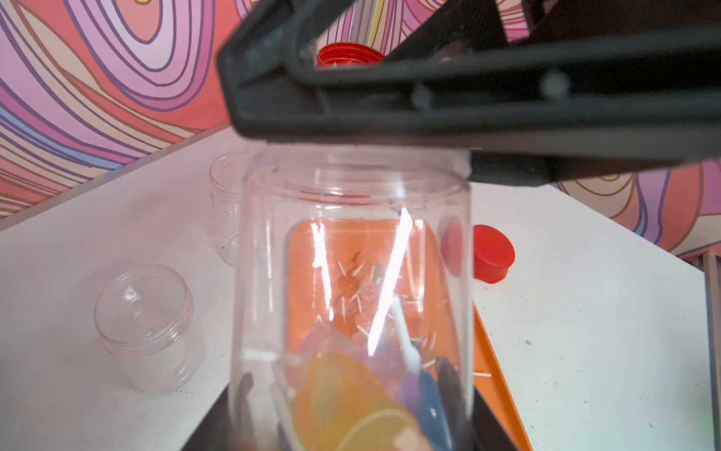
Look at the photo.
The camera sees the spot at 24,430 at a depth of 23.8 centimeters.
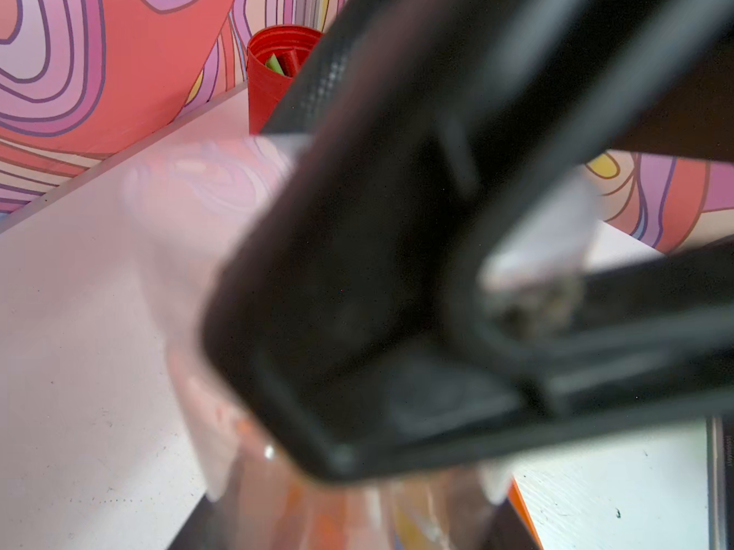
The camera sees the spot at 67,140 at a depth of 39.8 centimeters.
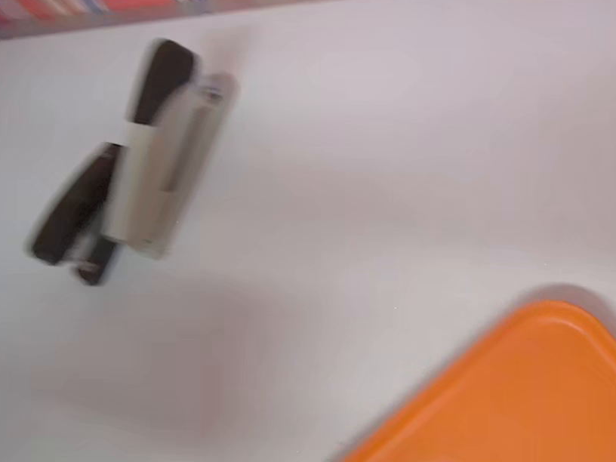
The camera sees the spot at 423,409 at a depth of 27.8 centimeters.
